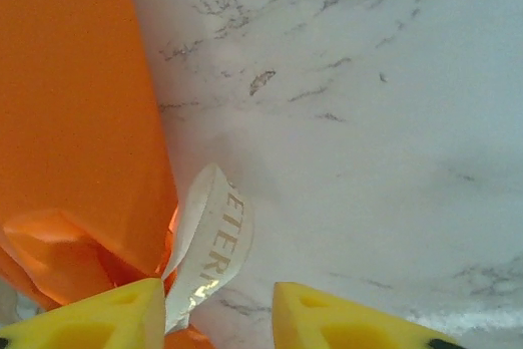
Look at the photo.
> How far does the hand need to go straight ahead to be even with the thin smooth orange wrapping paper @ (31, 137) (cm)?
about 6.5 centimetres
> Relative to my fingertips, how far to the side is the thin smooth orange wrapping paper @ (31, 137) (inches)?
2.8 inches left
